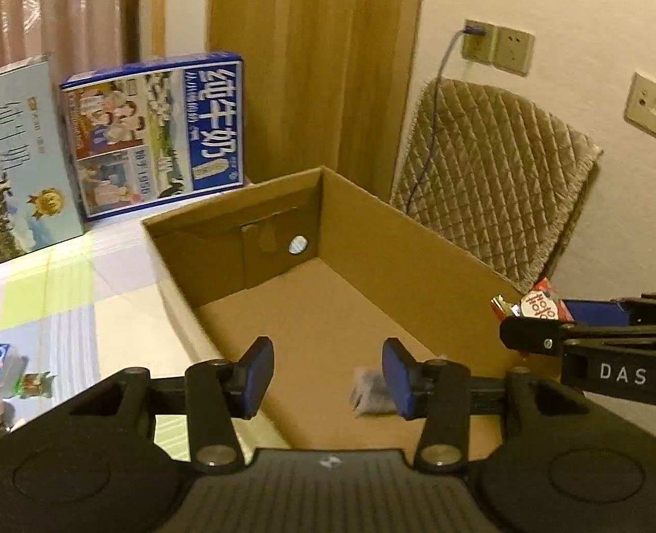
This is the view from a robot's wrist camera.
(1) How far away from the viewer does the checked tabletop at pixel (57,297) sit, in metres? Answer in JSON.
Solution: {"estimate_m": 0.40}
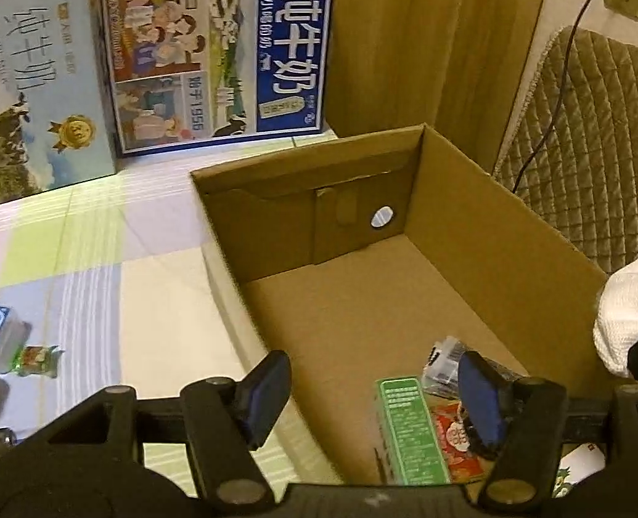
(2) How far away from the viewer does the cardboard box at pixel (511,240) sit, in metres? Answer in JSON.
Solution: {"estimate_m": 0.33}
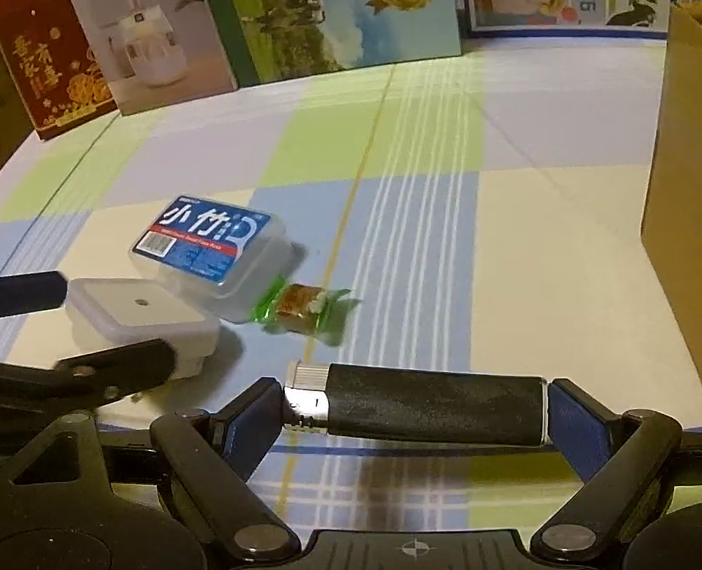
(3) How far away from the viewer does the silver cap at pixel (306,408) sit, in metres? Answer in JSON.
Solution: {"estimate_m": 0.14}
